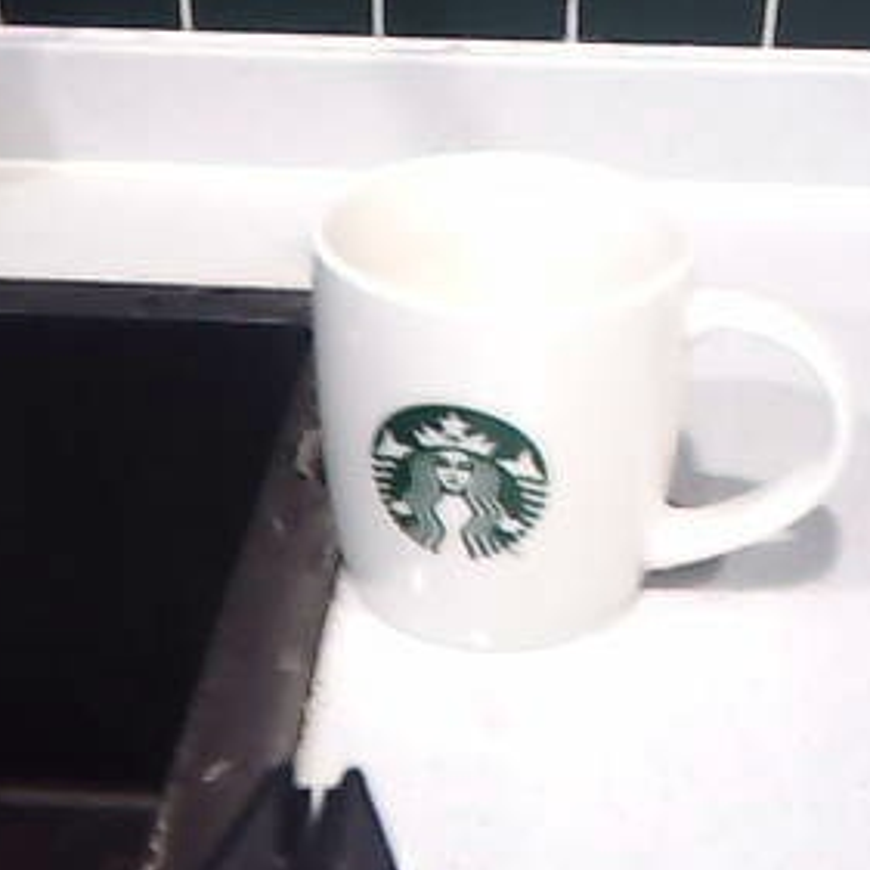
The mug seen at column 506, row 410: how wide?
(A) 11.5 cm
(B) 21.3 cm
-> (A) 11.5 cm
